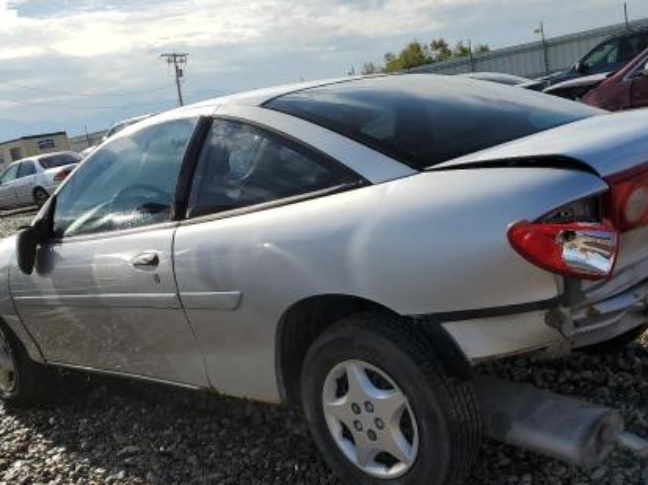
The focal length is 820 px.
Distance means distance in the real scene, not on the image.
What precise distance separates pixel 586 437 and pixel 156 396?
110 inches

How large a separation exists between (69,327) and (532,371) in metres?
2.31

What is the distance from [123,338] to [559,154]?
7.38 ft

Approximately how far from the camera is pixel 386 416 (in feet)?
9.27

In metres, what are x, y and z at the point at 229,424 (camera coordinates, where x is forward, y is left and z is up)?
(4.11, 0.47, -0.91)

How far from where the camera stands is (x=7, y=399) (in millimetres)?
4941

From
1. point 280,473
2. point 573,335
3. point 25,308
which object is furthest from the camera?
point 25,308

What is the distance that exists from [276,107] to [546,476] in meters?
1.80

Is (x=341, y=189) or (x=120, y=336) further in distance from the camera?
(x=120, y=336)

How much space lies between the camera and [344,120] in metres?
3.21

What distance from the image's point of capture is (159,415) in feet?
14.6

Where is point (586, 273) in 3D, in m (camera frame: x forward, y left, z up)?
(2.41, -0.78, -0.09)

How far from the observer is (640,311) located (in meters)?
2.61

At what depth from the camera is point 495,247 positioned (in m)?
2.43

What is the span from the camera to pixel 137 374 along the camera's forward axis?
3.93m

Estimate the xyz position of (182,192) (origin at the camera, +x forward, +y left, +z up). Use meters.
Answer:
(3.53, 0.60, 0.21)

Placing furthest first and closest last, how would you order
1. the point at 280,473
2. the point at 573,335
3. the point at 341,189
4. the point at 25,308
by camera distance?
the point at 25,308, the point at 280,473, the point at 341,189, the point at 573,335

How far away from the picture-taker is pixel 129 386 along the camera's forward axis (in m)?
4.95

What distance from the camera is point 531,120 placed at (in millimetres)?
3353

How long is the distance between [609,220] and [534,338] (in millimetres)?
433

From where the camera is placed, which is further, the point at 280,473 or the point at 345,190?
the point at 280,473

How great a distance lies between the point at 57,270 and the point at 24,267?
0.94ft

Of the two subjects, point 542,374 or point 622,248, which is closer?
point 622,248
